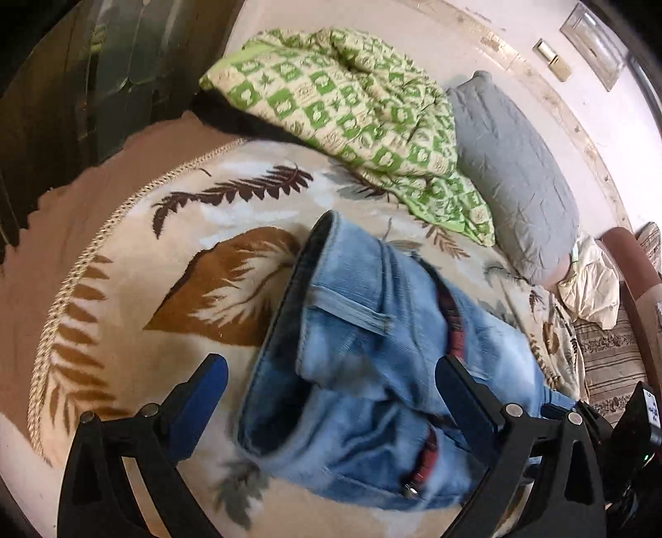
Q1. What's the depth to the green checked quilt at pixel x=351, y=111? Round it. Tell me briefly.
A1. Around 34 cm.

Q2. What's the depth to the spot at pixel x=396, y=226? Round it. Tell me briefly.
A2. Around 35 cm.

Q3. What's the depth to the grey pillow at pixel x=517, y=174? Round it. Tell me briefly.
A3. Around 44 cm.

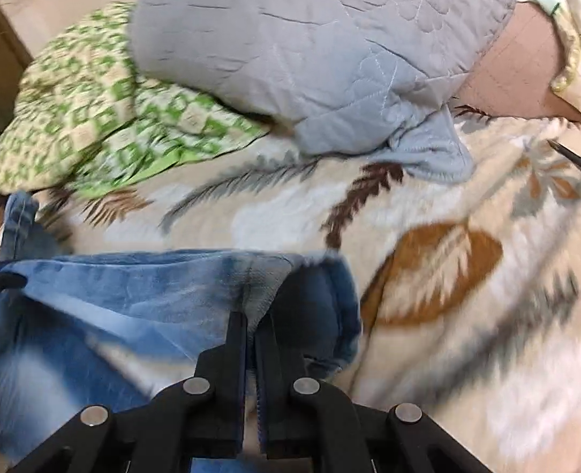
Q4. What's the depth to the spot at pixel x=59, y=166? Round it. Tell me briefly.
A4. Around 47 cm.

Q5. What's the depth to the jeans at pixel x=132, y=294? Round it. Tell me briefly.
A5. Around 14 cm.

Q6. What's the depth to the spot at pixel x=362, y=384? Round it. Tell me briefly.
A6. Around 22 cm.

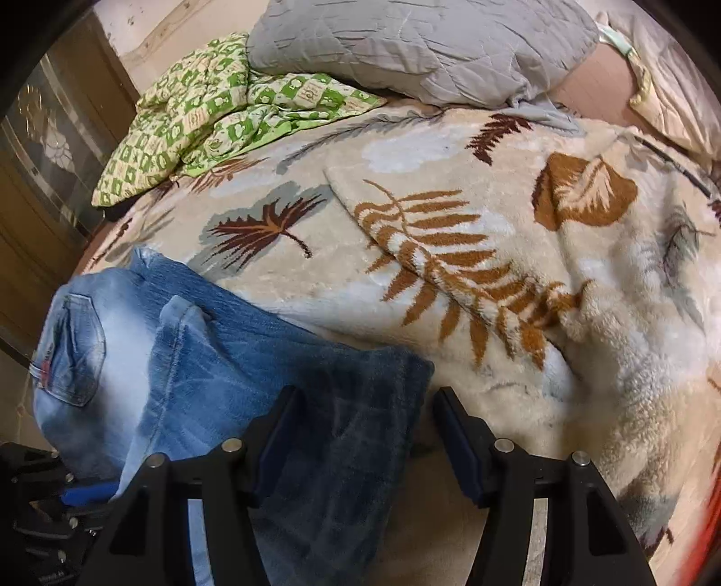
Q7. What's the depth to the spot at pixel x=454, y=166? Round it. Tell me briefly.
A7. Around 20 cm.

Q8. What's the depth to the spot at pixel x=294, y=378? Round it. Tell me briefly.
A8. Around 11 cm.

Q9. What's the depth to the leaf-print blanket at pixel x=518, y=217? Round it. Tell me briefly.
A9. Around 16 cm.

